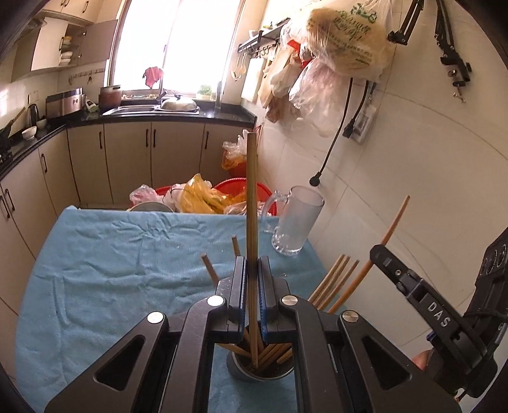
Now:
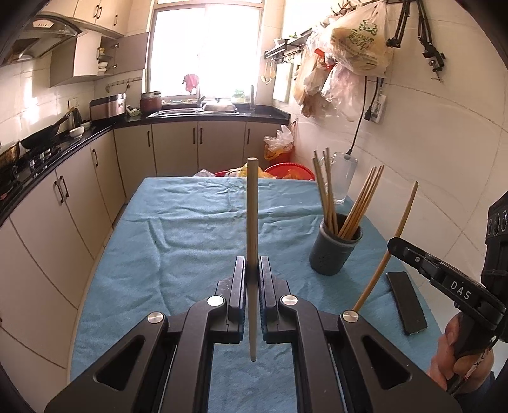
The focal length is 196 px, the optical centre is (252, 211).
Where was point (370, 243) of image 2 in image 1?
hidden
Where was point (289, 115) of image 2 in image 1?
[255, 118]
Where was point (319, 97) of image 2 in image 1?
[287, 100]
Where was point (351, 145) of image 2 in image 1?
[321, 166]
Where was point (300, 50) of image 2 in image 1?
[276, 43]
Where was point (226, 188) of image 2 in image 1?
[142, 232]
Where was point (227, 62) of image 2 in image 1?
[196, 54]
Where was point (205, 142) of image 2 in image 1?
[159, 146]
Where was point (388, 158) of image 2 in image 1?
[367, 191]
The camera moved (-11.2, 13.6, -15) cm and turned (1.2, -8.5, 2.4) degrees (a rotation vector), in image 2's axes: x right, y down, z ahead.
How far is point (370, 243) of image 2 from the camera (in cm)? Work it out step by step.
In image 1: hidden, so can't triangulate
Estimated depth ~ 44.1 cm
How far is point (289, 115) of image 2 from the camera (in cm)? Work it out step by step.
In image 1: (255, 118)
Lens distortion: too large to triangulate
Estimated depth ~ 138.3 cm
